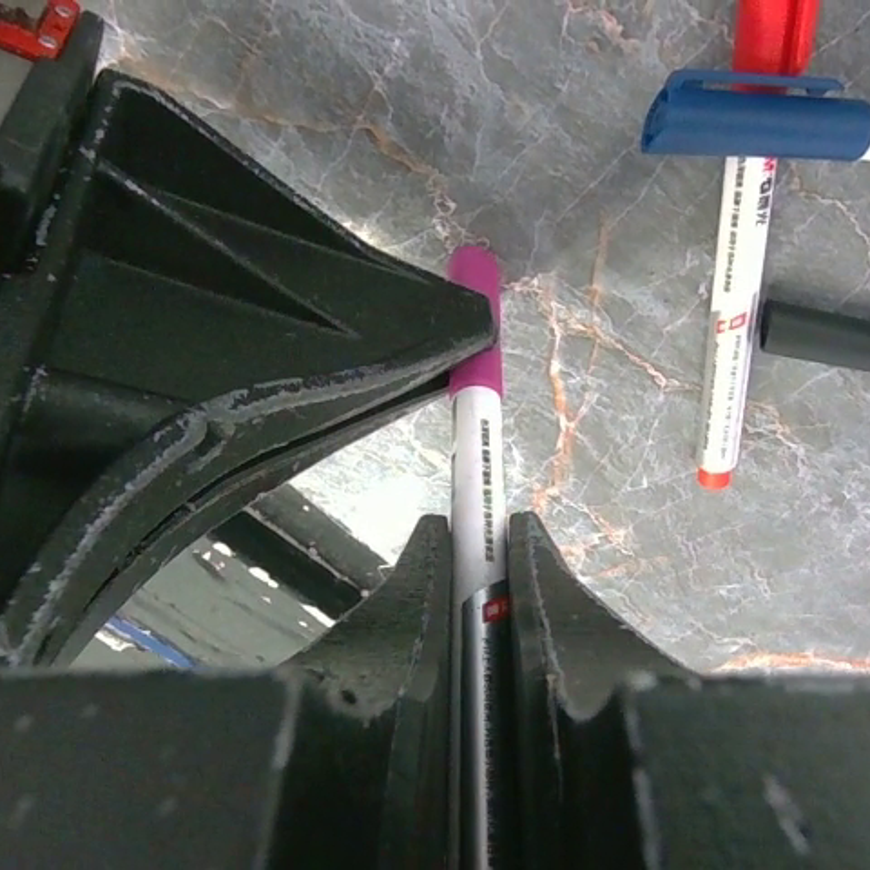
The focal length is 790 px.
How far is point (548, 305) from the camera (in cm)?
19.0
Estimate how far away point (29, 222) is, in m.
0.09
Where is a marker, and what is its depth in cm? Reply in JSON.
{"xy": [814, 336], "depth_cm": 18.1}
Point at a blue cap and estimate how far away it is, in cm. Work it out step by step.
Pixel: (713, 118)
Edges: (757, 154), (761, 77)
Size in the image = sqrt((761 - 757)^2 + (154 - 77)^2) = 77 px
Actual size: about 1.4 cm
Distance from the camera = focal length * actual size / size in the image = 790 * 1.4 / 77 = 14.4 cm
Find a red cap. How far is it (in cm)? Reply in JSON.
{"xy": [787, 55], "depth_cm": 14.2}
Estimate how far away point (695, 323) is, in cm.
19.1
